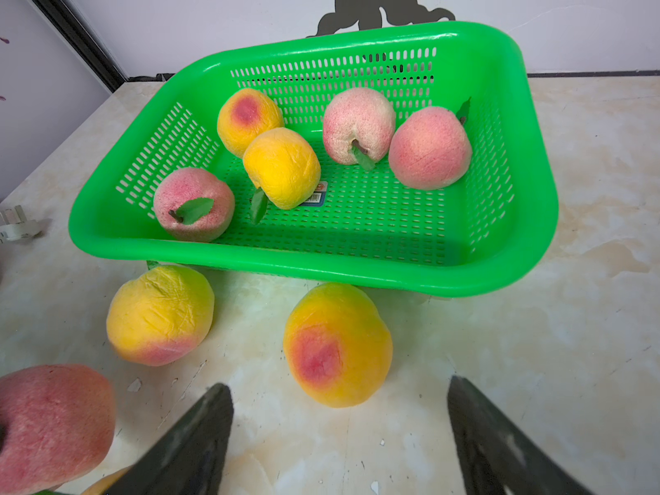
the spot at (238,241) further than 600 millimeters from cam No.
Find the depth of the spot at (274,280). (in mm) 287 millimeters.
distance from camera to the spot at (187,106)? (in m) 0.342 meters.
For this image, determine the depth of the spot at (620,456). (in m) 0.168 meters.
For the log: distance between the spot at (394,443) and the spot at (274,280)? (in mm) 167 millimeters.
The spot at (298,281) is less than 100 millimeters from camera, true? No.
